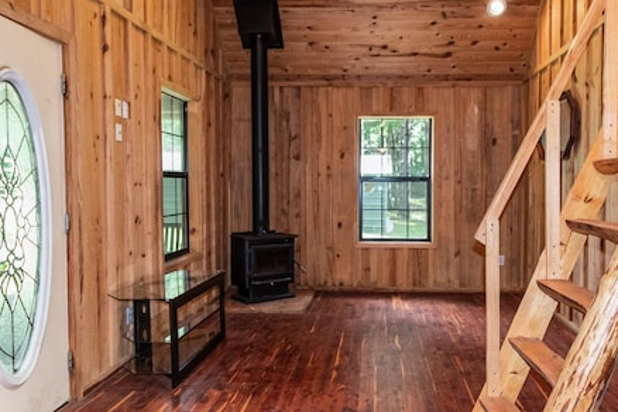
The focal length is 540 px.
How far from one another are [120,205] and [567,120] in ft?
12.0

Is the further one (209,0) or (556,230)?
(209,0)

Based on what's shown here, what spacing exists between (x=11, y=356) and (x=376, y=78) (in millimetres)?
4817

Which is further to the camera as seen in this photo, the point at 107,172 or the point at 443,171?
the point at 443,171

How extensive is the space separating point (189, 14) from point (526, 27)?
3.45 m

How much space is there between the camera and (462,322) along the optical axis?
487 cm

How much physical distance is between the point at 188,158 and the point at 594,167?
13.5 ft

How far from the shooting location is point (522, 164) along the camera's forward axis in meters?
2.21

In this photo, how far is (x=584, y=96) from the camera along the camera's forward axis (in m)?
4.22

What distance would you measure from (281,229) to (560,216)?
4.74 meters

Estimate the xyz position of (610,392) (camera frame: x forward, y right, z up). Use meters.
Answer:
(3.08, 1.82, -1.13)

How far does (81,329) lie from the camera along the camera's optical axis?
10.7 ft

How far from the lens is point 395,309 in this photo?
17.9ft

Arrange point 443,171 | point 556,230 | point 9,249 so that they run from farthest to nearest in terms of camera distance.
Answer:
point 443,171, point 9,249, point 556,230

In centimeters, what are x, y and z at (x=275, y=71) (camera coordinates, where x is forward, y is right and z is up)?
(643, -38, 160)

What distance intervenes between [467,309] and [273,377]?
103 inches

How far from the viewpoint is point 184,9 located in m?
5.01

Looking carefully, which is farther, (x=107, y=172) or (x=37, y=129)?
(x=107, y=172)

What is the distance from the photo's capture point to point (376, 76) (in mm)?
6350

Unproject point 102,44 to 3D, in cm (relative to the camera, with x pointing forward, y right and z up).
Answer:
(357, -131, 103)

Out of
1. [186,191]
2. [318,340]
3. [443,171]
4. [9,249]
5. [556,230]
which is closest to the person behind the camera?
[556,230]

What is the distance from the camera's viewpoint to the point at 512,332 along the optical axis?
2204mm

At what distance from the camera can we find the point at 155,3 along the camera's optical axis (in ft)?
14.5
